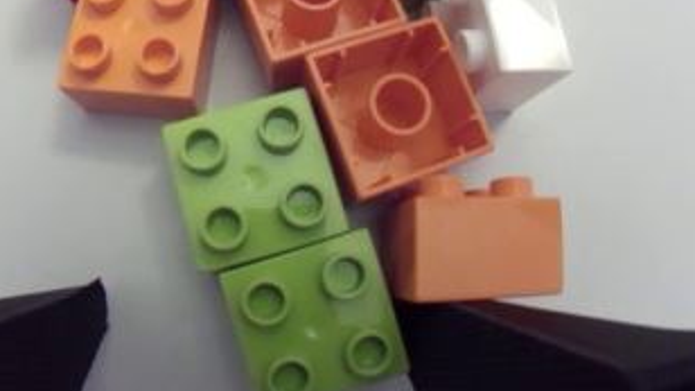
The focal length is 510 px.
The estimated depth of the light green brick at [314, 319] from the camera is 9.9 cm.
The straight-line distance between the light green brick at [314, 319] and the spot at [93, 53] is 7.4 cm.
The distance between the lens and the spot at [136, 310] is 11.2 cm.
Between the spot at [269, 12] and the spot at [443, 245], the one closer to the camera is the spot at [443, 245].
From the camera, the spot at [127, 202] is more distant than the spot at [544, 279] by 2.4 cm.
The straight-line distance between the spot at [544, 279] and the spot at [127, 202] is 9.4 cm.
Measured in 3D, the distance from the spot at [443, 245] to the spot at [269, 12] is 6.5 cm.
